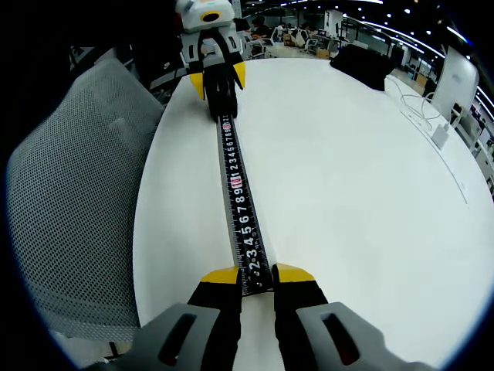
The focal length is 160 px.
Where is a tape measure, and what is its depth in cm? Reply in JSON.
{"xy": [245, 239], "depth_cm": 13.1}
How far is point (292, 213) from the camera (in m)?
0.153
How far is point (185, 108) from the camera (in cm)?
28.8
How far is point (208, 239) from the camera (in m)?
0.145
